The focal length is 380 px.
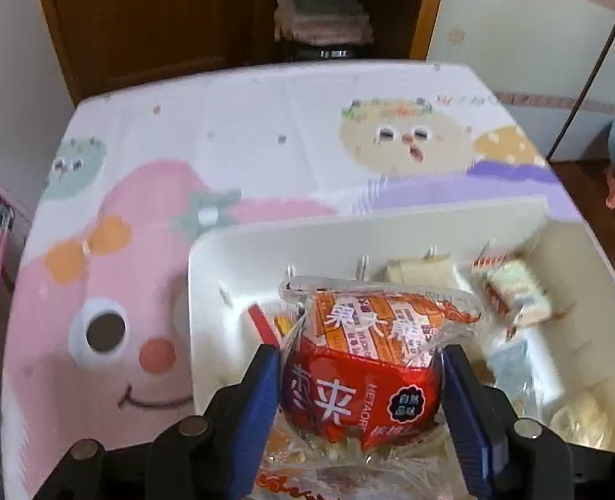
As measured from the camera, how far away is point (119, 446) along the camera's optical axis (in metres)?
0.248

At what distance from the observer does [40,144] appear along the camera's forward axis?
114.2cm

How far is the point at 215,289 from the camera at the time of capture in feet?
0.903

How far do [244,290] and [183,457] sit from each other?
0.230 m

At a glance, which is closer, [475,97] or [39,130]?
[475,97]

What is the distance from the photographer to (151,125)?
46.4 centimetres

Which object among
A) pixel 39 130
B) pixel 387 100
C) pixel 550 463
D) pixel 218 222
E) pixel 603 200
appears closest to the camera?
pixel 550 463

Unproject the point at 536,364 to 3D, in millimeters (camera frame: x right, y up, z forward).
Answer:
(200, -101, 282)

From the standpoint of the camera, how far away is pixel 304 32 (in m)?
1.052

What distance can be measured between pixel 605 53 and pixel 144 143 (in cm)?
148.6

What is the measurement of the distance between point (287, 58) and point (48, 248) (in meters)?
1.100

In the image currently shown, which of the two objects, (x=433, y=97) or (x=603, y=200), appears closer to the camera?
(x=433, y=97)

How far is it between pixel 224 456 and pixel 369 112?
47.6cm

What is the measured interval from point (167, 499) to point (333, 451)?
2.21 inches

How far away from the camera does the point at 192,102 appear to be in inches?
19.32

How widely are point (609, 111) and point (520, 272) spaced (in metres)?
1.532

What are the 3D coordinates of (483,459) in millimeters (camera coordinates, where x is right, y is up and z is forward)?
(35, -44, 64)

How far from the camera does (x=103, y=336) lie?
301 mm

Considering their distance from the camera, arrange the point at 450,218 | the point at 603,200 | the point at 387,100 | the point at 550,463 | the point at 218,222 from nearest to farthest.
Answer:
1. the point at 550,463
2. the point at 450,218
3. the point at 218,222
4. the point at 387,100
5. the point at 603,200

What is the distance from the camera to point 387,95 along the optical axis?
1.646ft

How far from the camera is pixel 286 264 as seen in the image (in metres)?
0.283

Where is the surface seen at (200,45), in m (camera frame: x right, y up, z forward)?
(-0.468, 0.844, 1.386)

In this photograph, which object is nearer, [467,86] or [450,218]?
[450,218]
